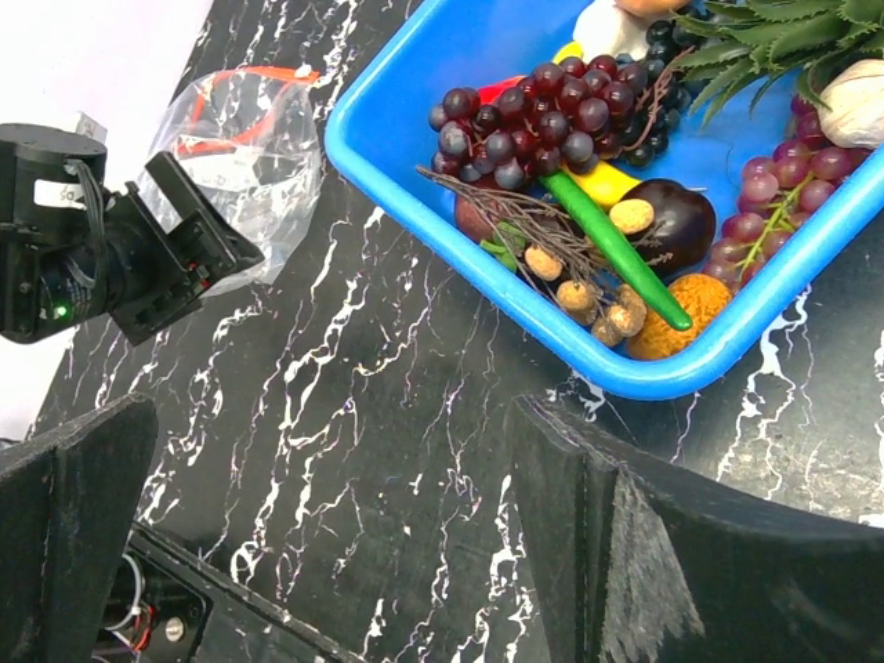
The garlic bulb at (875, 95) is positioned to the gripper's right.
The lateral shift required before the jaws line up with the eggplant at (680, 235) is 0.200 m right.
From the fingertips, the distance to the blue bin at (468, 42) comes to 0.387 m.
